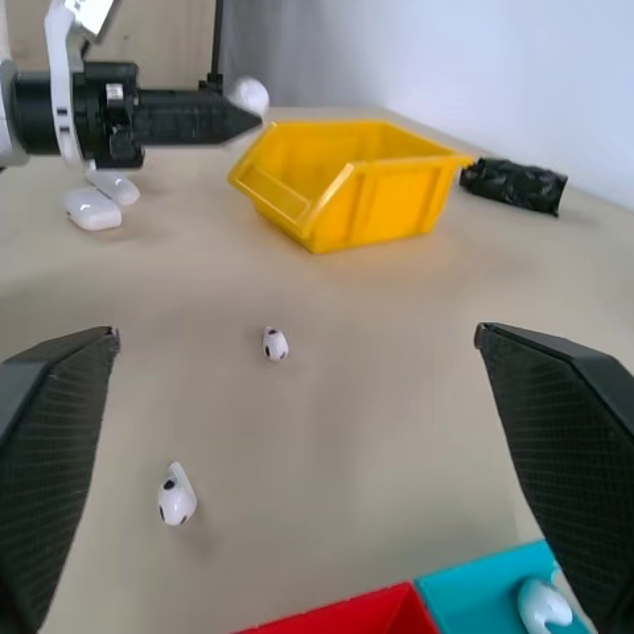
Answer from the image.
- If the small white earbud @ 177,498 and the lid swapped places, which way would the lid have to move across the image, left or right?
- Left.
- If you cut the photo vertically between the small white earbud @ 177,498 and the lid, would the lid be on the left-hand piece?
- No.
